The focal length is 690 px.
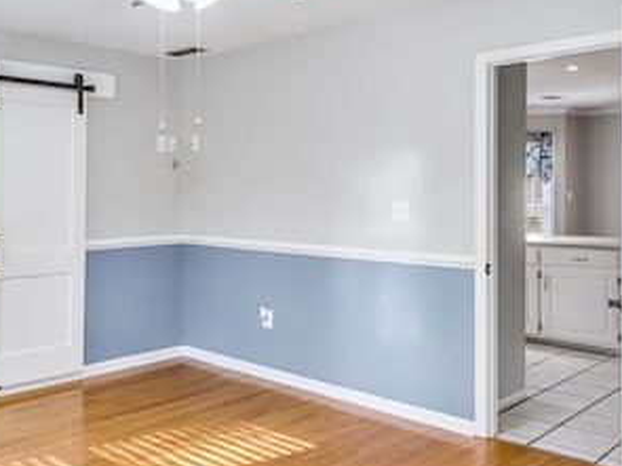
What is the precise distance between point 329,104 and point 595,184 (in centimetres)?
526

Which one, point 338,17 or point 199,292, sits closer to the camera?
point 338,17

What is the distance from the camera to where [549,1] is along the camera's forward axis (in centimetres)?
359

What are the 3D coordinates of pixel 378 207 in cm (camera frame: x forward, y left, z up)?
(425, -38, 15)

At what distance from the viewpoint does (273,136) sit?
4782mm

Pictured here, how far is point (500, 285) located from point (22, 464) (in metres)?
2.85

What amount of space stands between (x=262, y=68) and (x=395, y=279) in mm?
1768

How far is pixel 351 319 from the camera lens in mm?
4402

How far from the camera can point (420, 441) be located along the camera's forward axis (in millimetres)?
3800

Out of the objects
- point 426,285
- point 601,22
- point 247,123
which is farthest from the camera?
point 247,123

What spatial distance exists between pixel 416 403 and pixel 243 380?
1.28m

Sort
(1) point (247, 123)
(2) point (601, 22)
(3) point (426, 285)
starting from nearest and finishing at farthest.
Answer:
1. (2) point (601, 22)
2. (3) point (426, 285)
3. (1) point (247, 123)

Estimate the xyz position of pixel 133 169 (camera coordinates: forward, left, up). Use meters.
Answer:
(5.03, 1.34, 0.48)

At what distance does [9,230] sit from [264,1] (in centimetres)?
218

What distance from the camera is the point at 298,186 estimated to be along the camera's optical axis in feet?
15.3

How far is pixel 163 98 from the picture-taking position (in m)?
5.22

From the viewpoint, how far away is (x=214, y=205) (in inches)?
204

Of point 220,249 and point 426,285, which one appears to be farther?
point 220,249

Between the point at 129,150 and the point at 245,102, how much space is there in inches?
37.1

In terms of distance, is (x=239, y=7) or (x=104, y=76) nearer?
(x=239, y=7)

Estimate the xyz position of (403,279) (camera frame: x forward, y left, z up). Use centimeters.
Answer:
(416, -52, -27)

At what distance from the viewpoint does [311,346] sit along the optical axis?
462cm

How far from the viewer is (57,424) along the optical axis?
3.77 meters
